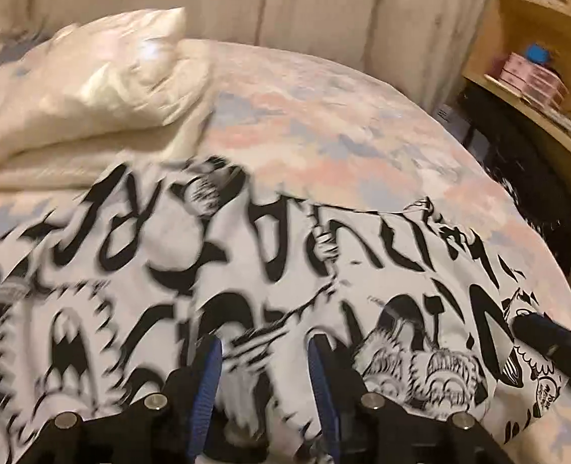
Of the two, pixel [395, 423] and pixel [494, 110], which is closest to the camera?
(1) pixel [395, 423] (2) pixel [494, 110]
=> 1
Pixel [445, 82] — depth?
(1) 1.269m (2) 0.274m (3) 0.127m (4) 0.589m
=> 1
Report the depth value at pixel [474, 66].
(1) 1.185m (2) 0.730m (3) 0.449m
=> 1
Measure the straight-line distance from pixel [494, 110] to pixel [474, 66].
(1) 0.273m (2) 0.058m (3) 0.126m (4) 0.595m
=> 1
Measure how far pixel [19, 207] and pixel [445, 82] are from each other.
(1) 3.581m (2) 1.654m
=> 2
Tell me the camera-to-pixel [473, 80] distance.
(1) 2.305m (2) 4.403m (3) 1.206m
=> 3
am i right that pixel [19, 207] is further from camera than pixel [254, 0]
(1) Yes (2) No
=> 2
